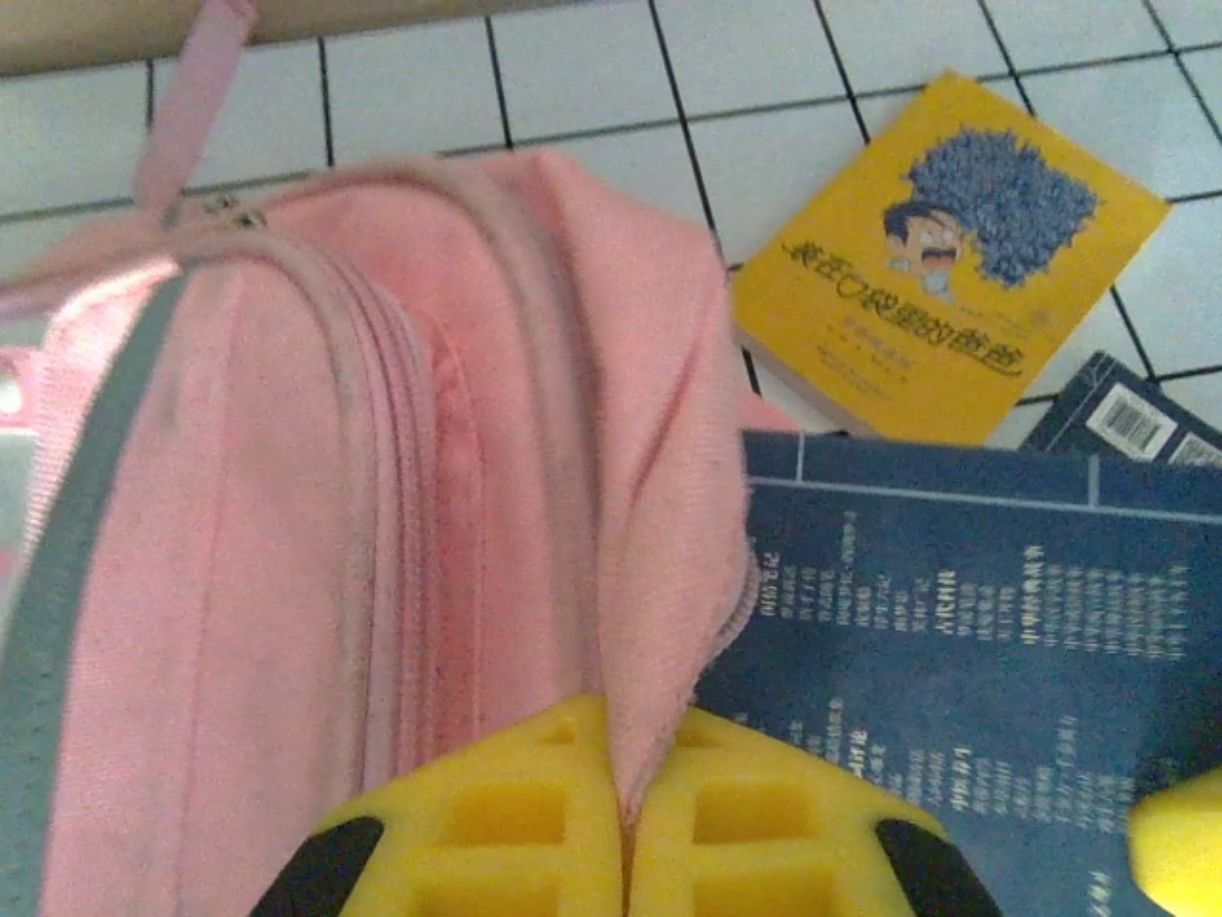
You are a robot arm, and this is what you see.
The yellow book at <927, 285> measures six inches across.
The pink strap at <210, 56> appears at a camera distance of seventeen inches.
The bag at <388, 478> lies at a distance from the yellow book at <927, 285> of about thirteen inches.
